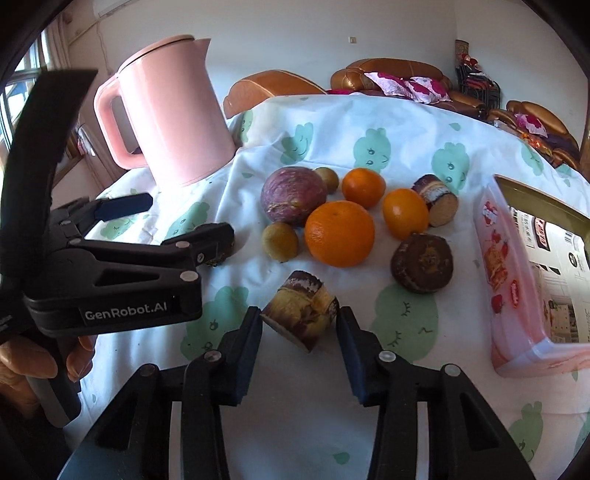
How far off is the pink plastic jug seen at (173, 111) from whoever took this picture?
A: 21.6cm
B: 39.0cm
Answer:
A
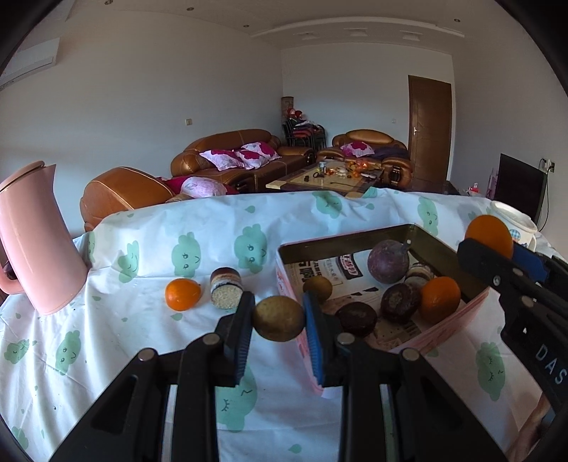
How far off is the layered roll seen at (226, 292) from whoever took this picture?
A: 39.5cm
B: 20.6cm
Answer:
B
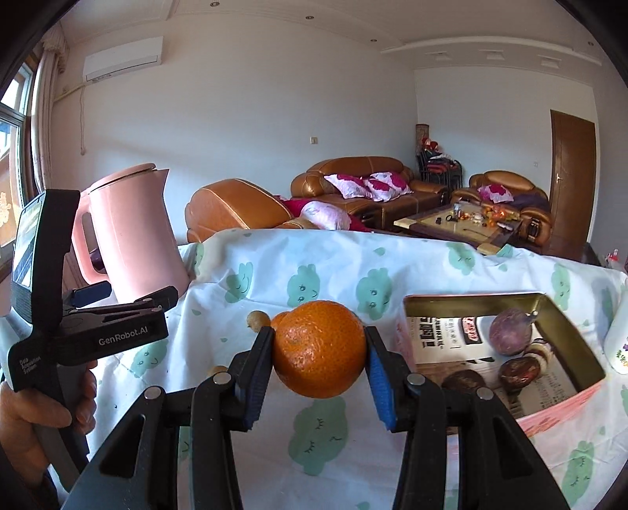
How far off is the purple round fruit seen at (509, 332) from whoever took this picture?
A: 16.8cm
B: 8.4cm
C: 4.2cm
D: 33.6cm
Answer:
A
